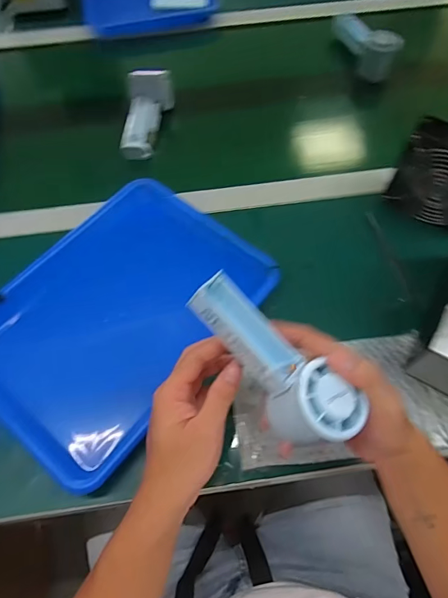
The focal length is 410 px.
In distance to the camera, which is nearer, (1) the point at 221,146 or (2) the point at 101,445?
(2) the point at 101,445

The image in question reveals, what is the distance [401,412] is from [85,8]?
888 millimetres

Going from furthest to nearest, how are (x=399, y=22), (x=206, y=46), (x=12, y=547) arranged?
(x=399, y=22)
(x=206, y=46)
(x=12, y=547)

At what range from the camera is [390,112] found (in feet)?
3.397

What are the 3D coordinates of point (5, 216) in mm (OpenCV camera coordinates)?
(-314, -118, 590)

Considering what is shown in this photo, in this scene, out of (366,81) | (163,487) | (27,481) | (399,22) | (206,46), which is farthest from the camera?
(399,22)

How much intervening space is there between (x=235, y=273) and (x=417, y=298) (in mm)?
224

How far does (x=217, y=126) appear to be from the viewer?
0.858m

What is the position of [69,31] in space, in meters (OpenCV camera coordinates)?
(-0.294, -0.509, 0.781)

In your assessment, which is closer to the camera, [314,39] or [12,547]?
[12,547]

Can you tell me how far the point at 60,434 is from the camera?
0.438 metres

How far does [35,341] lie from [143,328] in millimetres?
130

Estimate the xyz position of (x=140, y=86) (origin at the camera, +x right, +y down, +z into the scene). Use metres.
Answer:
(-0.130, -0.328, 0.636)

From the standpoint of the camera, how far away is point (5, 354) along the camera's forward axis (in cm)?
47.7

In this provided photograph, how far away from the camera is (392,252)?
537mm

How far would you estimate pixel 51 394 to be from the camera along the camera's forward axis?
0.472 meters

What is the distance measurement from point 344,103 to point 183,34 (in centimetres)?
33.7

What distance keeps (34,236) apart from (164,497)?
0.467m

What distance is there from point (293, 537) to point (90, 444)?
0.295 meters

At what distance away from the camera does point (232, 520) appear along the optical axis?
65.2cm

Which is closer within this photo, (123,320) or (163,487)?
(163,487)

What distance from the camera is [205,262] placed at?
53.3 cm

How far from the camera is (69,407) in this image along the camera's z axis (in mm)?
465
